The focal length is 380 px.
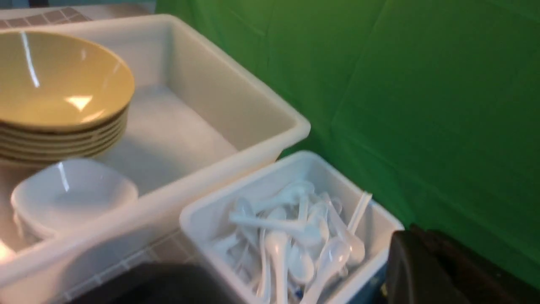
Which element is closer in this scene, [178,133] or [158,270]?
[158,270]

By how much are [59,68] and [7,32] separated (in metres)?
0.083

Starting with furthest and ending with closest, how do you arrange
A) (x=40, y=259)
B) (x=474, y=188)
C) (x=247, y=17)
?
(x=247, y=17)
(x=474, y=188)
(x=40, y=259)

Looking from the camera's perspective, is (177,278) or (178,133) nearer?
(177,278)

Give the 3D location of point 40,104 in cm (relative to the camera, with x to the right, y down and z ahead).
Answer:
(-36.0, -8.3, 58.2)

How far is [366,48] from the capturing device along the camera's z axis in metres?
0.543

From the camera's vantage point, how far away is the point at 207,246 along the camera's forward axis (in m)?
0.492

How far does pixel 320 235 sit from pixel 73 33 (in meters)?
0.514

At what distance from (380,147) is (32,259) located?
45.8cm

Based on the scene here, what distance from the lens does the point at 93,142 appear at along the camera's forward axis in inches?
20.60

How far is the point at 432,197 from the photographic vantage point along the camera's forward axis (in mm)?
547

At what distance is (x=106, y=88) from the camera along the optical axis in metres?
0.619

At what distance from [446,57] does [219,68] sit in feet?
1.379

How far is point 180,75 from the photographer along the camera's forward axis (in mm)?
810

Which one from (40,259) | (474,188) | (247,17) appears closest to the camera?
(40,259)

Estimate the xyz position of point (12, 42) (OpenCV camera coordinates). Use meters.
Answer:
(-0.388, -0.171, 0.558)

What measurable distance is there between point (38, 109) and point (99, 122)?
0.143m

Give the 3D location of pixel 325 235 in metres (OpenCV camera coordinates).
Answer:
(0.071, 0.115, 0.577)

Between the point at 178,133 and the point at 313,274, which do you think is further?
the point at 178,133

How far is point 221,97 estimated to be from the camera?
2.487ft

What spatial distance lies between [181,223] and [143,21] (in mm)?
421

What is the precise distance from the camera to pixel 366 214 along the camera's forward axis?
24.25 inches

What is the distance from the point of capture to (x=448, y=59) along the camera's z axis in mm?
468
